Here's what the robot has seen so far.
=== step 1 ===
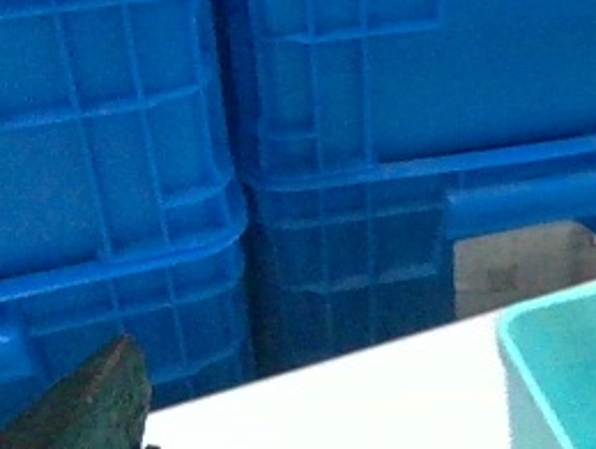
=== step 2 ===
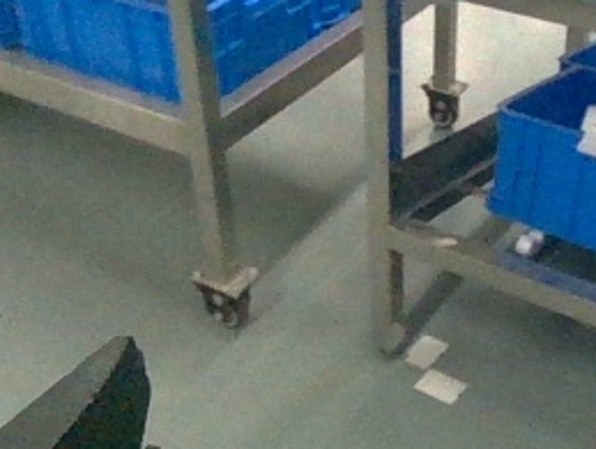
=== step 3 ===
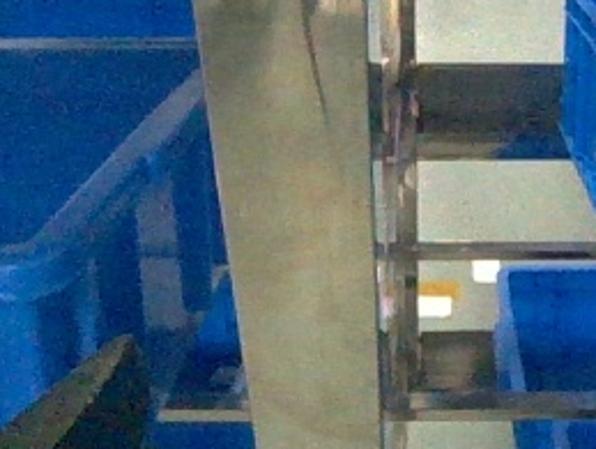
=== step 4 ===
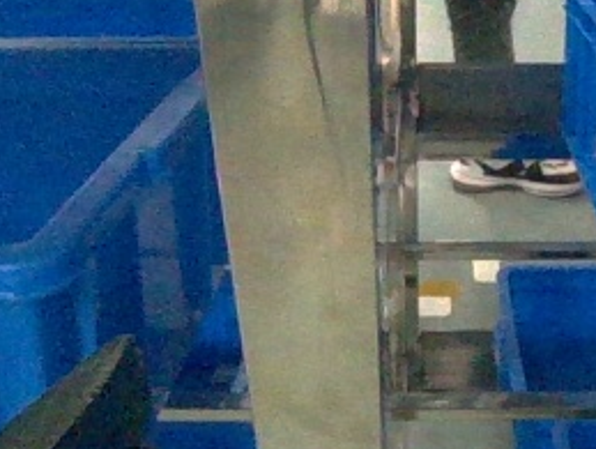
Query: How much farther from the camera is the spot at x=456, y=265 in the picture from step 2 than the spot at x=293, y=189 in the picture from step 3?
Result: 1.081 m
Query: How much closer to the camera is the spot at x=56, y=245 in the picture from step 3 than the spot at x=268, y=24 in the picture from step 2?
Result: 1.110 m
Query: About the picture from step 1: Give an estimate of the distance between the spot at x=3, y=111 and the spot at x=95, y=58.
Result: approx. 0.043 m
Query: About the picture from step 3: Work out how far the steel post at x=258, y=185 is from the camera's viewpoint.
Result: approx. 0.228 m
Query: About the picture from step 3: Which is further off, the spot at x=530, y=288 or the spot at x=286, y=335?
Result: the spot at x=530, y=288
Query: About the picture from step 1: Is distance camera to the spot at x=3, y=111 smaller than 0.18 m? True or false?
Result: false
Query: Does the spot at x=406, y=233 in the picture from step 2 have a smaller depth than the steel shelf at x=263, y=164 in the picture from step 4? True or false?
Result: false
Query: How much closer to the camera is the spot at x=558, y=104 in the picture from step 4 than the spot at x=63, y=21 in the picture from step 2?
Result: 0.513 m
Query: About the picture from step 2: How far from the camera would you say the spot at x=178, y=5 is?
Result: approx. 1.274 m
